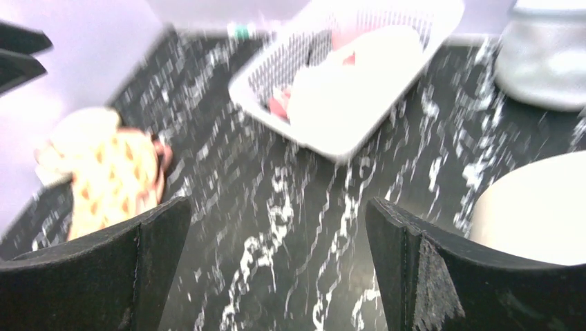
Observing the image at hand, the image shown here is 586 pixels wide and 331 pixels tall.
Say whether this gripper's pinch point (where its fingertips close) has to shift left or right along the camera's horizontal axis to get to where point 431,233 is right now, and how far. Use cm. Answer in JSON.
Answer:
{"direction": "right", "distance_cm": 5.3}

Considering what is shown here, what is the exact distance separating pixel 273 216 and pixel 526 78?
1.428ft

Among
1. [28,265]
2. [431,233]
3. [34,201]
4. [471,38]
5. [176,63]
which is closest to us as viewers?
[28,265]

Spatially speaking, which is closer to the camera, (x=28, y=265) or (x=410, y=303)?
(x=28, y=265)

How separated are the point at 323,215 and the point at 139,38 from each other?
781 millimetres

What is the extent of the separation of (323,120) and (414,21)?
26.2cm

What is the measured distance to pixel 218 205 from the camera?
539 millimetres

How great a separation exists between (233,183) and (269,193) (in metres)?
0.079

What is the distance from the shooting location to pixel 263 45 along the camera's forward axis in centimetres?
74.3

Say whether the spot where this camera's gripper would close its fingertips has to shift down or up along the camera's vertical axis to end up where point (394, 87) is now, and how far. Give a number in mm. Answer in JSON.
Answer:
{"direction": "up", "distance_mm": 135}

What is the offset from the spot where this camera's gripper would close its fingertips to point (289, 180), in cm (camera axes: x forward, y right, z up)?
(37.6, 0.1, -0.3)

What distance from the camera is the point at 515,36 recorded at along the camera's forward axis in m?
0.432

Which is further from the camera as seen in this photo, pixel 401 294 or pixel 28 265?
pixel 401 294

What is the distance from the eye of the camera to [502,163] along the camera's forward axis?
0.441 meters

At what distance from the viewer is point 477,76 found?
0.528m

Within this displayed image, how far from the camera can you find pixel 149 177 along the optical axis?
0.596 meters

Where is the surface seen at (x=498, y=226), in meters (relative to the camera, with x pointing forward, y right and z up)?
(0.240, 0.166, -0.047)

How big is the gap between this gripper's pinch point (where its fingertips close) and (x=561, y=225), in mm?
192

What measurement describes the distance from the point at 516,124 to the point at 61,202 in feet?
2.939

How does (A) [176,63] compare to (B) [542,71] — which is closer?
(B) [542,71]

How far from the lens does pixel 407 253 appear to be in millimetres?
99

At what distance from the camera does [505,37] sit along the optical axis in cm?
45.8

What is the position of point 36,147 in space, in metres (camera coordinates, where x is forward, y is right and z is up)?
(0.710, -0.615, 0.051)

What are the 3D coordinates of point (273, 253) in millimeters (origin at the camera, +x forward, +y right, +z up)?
(466, -31, -132)

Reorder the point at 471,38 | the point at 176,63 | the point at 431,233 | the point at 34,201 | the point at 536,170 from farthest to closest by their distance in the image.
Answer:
the point at 176,63, the point at 34,201, the point at 471,38, the point at 536,170, the point at 431,233

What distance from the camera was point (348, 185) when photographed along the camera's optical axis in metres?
0.491

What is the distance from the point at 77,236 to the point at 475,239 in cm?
63.9
